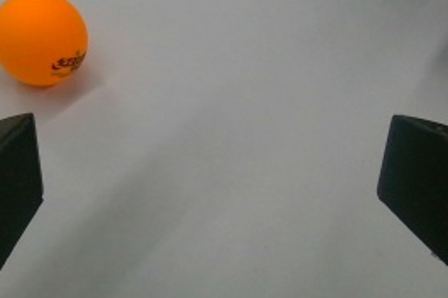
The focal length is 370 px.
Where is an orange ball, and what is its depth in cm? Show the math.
Pixel: (38, 29)
Opposite edges: (3, 2), (73, 72)
Span in the image = √((73 − 3)² + (72 − 2)²) = 99 px
Actual span ≈ 3.9 cm
Distance = focal length × actual span / span in the image = 370 × 3.9 / 99 = 14.6 cm
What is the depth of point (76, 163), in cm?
15.6
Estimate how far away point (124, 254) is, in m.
0.141
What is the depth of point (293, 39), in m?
0.218
